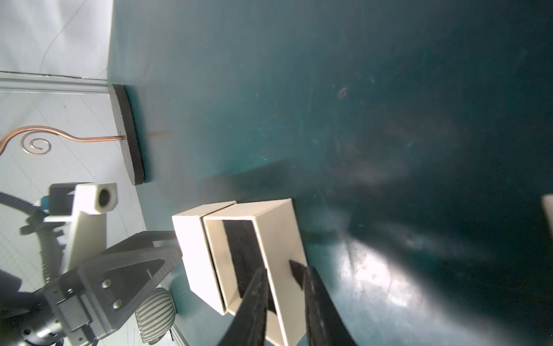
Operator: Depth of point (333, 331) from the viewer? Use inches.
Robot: 2.4 inches.
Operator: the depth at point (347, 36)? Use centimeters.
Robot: 9.0 centimeters.
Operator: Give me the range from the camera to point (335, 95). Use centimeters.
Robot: 9.9 centimeters.
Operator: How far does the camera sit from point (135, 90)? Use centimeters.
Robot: 38.6 centimeters.
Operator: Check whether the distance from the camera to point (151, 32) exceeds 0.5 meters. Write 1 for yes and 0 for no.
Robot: 0
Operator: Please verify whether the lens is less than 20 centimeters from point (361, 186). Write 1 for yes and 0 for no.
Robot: 1
